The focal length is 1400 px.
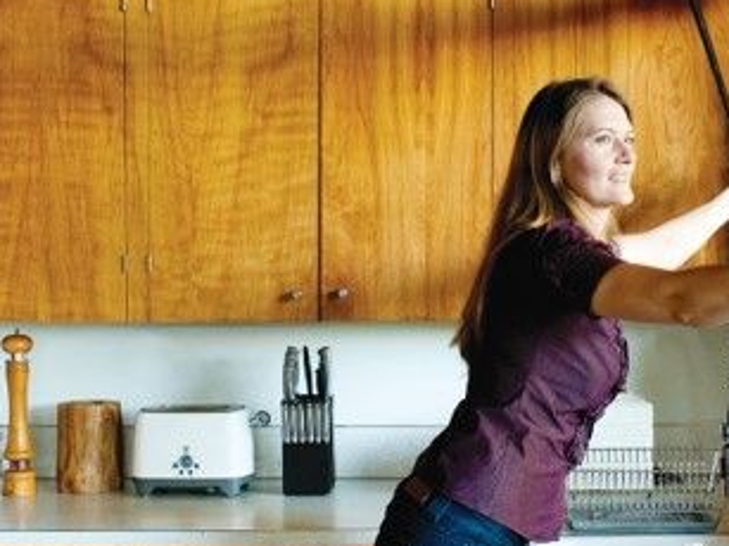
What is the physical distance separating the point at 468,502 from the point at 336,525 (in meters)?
0.86

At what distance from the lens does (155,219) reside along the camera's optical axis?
10.9 ft

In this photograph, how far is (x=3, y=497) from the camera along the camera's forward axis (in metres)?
3.46

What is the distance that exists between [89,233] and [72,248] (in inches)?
2.0

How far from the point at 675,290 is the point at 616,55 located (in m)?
1.54

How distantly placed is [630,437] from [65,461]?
1.39 m

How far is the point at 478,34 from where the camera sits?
3241 millimetres

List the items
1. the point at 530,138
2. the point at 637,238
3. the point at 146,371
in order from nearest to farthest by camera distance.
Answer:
1. the point at 530,138
2. the point at 637,238
3. the point at 146,371

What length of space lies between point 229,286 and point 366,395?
1.73 ft

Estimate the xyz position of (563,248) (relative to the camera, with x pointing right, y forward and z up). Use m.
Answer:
(0.28, 1.98, 0.04)

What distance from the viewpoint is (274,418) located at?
3.65 metres

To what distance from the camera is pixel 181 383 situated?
370 centimetres

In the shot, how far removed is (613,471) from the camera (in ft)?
10.0

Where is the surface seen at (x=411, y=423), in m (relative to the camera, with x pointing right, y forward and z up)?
(0.12, 3.61, -0.39)

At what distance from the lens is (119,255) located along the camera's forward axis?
334cm

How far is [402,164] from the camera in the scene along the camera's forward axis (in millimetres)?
3260

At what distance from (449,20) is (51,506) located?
1459 mm

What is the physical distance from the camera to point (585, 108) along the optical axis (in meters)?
2.19

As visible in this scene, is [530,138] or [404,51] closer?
[530,138]

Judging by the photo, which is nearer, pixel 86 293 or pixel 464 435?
pixel 464 435

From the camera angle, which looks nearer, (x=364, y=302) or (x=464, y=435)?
(x=464, y=435)

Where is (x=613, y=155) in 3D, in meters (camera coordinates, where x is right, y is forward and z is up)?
(0.40, 2.20, 0.19)

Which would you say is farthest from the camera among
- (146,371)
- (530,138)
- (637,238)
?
(146,371)
